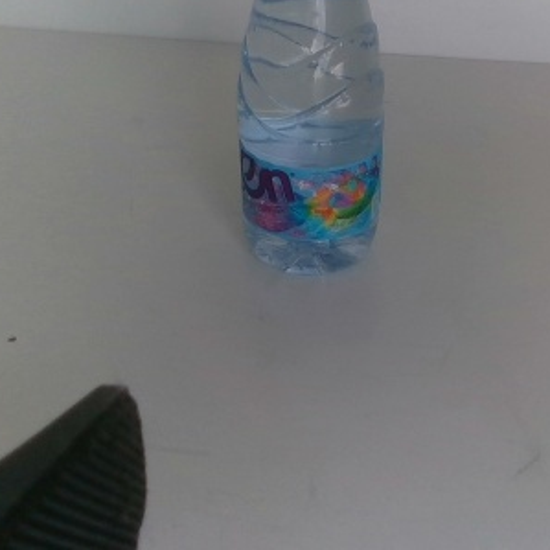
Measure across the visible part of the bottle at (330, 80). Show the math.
Actual size ≈ 6.1 cm
Edge pixels: (240, 80), (381, 80)
Size in the image = 381 - 240 = 141 px
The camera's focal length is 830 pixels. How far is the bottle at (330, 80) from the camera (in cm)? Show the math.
Depth = focal length · actual size / size in the image = 830 · 6.1 / 141 = 35.9 cm
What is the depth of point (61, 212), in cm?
43.3
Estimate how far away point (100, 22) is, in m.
0.630
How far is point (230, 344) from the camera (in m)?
0.348
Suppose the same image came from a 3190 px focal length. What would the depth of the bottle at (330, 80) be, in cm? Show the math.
Depth = focal length · actual size / size in the image = 3190 · 6.1 / 141 = 138.0 cm
